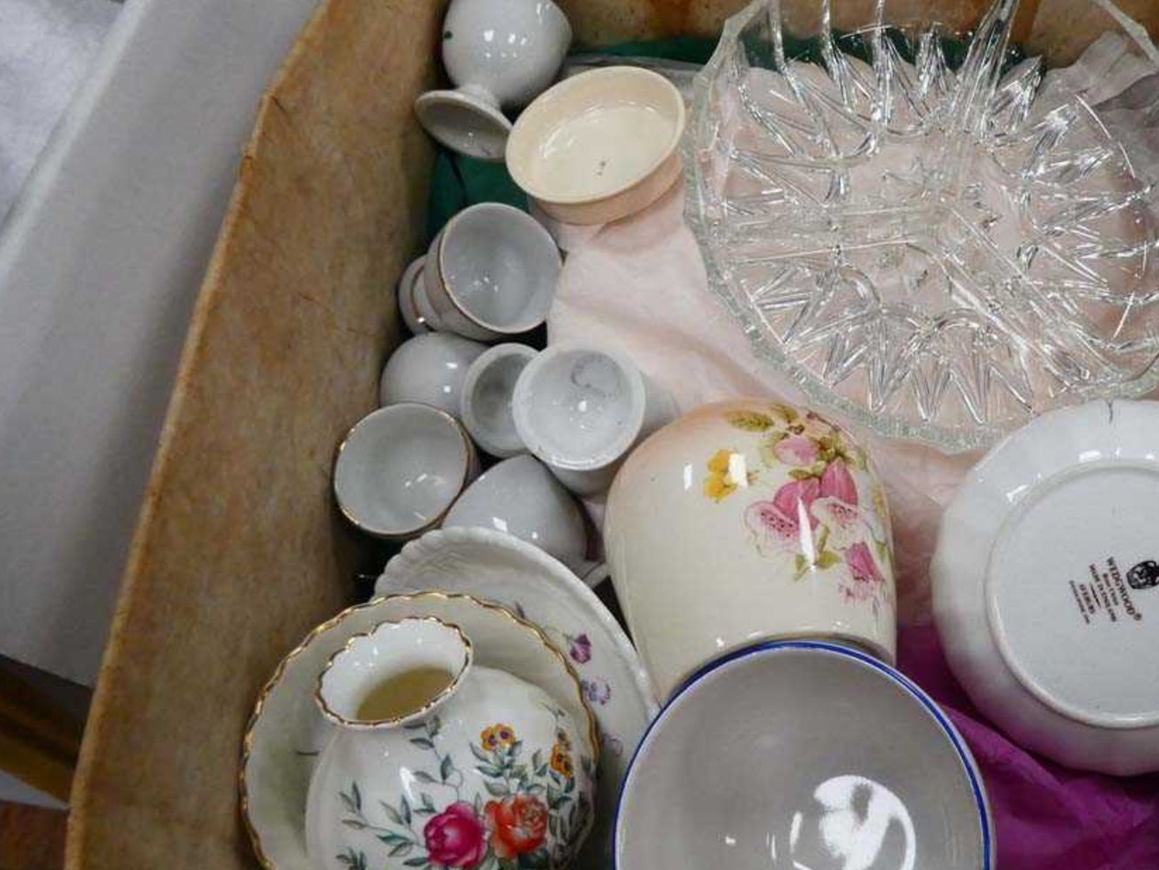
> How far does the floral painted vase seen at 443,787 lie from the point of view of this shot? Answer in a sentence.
It's roughly 16.8 inches from the lens.
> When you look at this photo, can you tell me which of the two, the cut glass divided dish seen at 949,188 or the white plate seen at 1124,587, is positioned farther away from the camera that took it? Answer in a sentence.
That would be the cut glass divided dish.
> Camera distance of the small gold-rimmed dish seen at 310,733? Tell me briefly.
19.2 inches or so.
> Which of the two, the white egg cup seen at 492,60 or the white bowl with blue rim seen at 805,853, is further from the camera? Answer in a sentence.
That would be the white egg cup.
